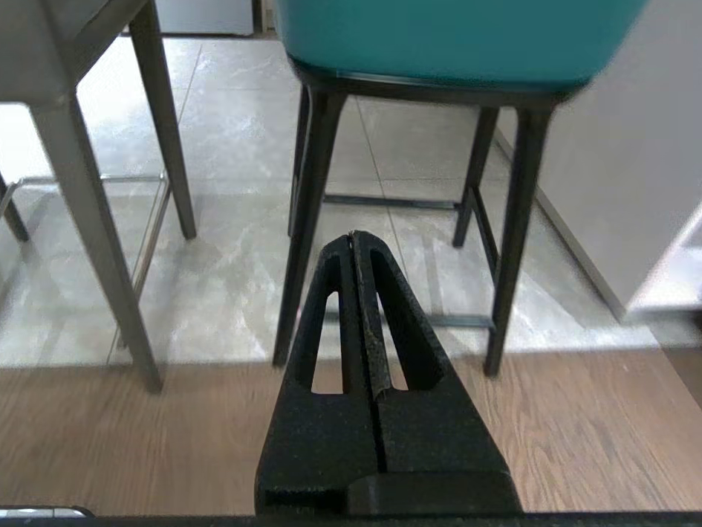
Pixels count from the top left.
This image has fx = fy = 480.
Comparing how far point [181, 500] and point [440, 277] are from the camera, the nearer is point [181, 500].
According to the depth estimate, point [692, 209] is 31 in from the camera.
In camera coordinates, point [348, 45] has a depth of 19 in.
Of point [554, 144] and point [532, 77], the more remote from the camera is point [554, 144].
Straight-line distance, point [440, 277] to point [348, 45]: 27 in.
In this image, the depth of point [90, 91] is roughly 65 in.
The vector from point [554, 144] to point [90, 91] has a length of 60 in.
